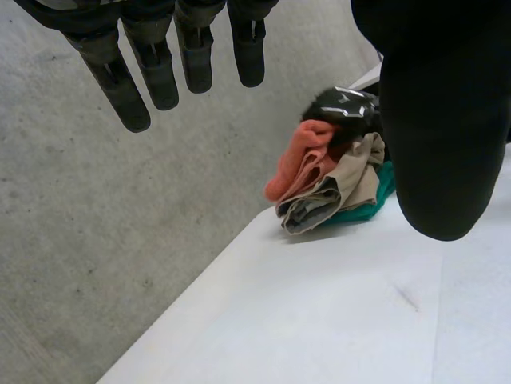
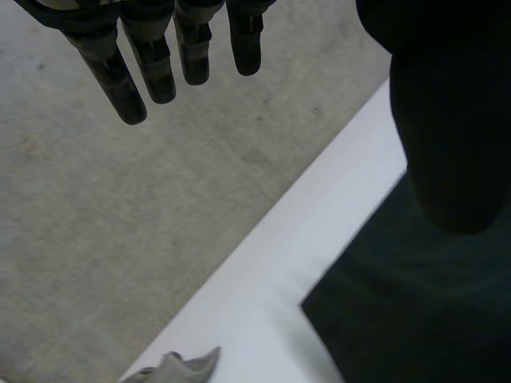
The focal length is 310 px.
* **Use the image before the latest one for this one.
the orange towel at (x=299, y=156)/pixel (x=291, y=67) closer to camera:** the orange towel at (x=299, y=156)
